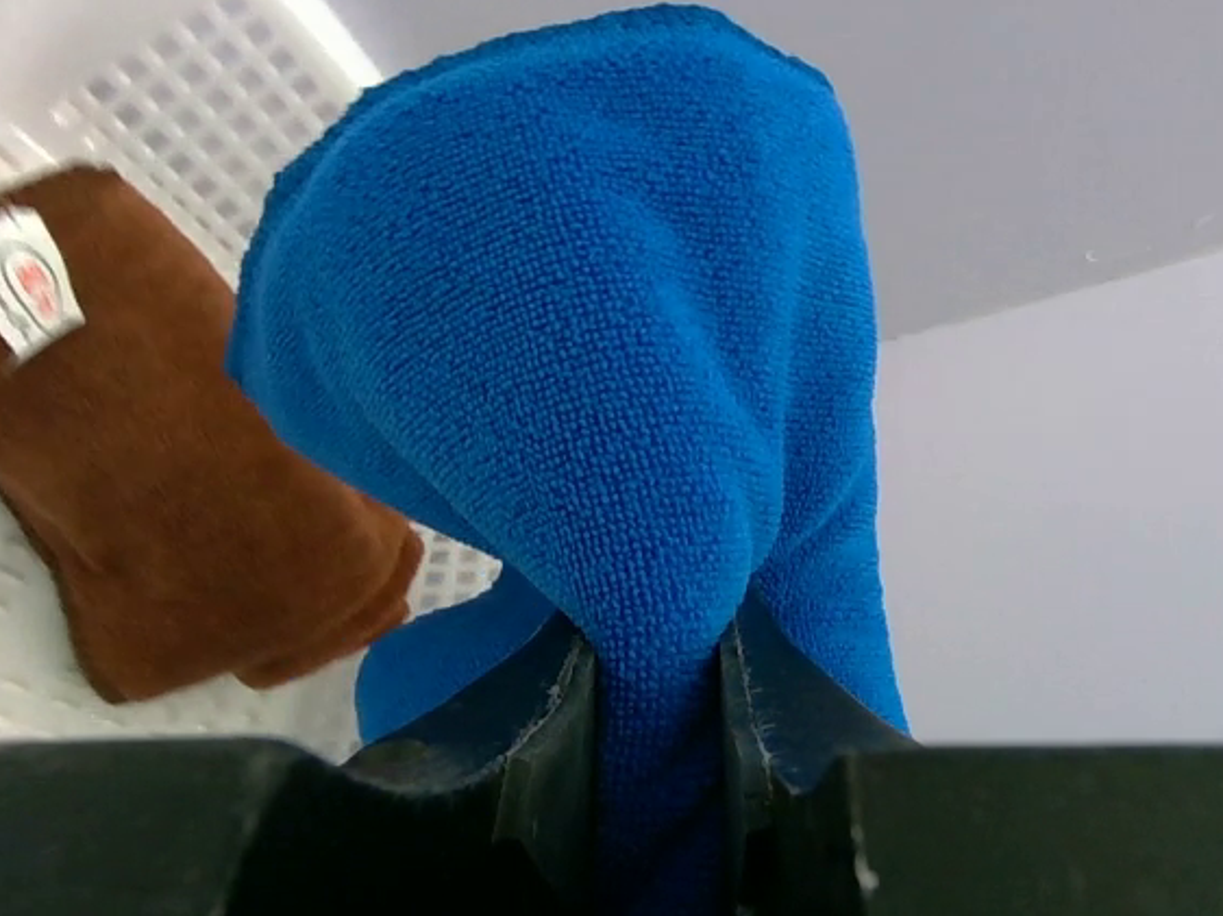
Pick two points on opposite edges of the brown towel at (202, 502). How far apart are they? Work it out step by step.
Physical size ≈ 17.2 cm
Endpoints: (48, 177), (286, 679)
Size in pixels = √((286 − 48)² + (679 − 177)²) = 556 px
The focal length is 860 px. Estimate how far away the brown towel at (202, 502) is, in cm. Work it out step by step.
Depth = focal length × physical size ÷ size in pixels = 860 × 17.2 ÷ 556 = 26.6 cm
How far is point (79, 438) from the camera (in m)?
0.23
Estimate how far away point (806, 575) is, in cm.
13.5
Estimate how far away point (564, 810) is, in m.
0.07
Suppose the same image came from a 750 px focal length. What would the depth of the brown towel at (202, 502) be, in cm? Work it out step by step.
Depth = focal length × physical size ÷ size in pixels = 750 × 17.2 ÷ 556 = 23.2 cm
